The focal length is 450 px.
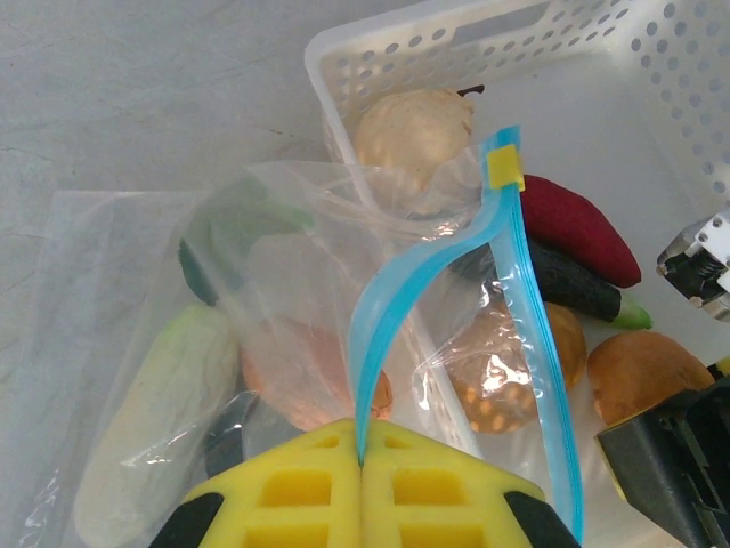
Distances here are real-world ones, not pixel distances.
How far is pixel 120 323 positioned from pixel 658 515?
0.300 m

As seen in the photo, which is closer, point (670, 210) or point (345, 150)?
point (345, 150)

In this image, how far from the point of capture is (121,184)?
0.292 m

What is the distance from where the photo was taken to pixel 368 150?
9.85 inches

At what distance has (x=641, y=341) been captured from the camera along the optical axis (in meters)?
0.246

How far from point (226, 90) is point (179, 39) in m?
0.054

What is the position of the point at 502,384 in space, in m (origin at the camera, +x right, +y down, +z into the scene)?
(0.075, 0.057, 0.232)

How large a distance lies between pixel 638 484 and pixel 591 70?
0.289 metres

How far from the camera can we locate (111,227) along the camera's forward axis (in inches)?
11.21

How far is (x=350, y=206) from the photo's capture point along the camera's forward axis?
0.247 meters

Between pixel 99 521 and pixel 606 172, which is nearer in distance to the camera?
pixel 99 521

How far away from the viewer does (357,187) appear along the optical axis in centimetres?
23.3

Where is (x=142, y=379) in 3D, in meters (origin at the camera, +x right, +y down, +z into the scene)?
(-0.115, 0.055, 0.237)

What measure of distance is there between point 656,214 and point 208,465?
33.8 cm

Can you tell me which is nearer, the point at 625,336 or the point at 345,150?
the point at 345,150

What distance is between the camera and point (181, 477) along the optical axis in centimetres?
24.7

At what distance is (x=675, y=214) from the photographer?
31.6cm

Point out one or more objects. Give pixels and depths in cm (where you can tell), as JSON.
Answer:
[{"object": "zip-top bag", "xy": [137, 263], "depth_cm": 28.1}, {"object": "pale radish", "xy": [160, 411], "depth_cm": 23.5}, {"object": "zipper", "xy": [536, 343]}]
